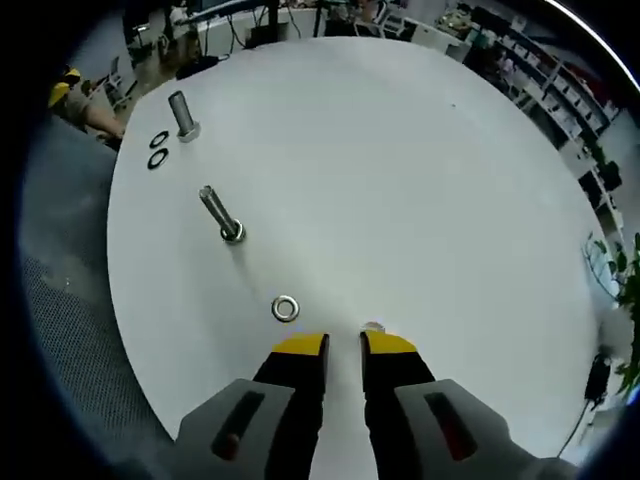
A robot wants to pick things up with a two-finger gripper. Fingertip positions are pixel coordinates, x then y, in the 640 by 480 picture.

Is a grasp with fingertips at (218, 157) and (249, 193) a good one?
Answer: No

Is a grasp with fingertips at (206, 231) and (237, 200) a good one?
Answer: Yes

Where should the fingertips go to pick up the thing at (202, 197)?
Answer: [[204, 229], [239, 202]]

